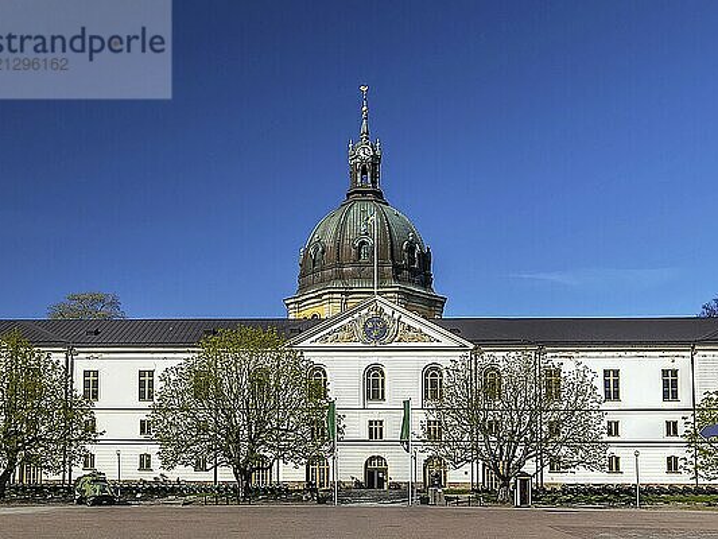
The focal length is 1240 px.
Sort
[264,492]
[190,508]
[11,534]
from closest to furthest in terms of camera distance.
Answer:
1. [11,534]
2. [190,508]
3. [264,492]

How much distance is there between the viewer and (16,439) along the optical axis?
76622 mm

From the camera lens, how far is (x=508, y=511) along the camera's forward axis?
65.5m

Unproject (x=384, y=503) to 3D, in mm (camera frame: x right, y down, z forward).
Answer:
(1554, 14183, 75050)

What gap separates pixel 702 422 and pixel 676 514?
16307 millimetres

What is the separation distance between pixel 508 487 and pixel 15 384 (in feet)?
104

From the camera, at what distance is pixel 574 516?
197ft

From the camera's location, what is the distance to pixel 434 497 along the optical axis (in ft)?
241

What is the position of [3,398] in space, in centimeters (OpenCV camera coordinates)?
(-2255, 816, 7870)

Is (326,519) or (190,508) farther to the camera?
(190,508)

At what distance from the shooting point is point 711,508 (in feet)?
222

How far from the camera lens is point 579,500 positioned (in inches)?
2922

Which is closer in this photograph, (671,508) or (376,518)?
(376,518)

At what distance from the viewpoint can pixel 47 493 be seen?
76099 mm

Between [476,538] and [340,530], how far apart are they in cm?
612

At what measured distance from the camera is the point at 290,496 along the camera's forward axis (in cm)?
7674

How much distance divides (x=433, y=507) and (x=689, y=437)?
61.1 ft

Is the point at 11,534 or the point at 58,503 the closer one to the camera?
the point at 11,534

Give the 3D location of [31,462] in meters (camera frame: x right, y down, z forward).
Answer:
(-20.26, 11.96, 76.80)

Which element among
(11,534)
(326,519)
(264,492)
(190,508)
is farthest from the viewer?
(264,492)

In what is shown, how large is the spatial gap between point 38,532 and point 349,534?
11021 millimetres

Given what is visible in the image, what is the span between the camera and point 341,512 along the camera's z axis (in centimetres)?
6198

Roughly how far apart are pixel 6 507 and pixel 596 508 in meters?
32.4
